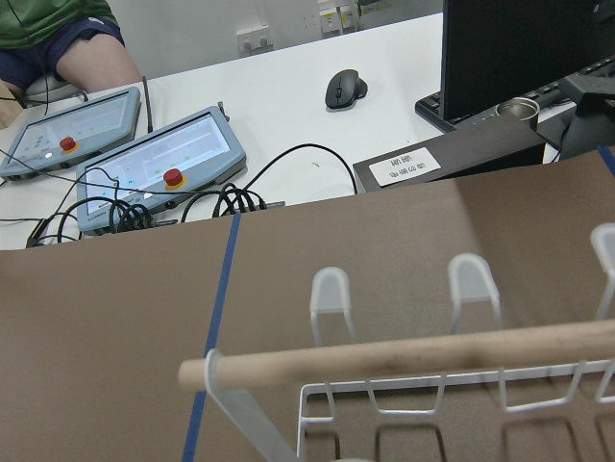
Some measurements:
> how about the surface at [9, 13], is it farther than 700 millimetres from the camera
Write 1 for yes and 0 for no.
1
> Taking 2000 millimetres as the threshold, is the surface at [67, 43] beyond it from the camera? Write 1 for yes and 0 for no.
0
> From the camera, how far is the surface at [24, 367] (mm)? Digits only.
441
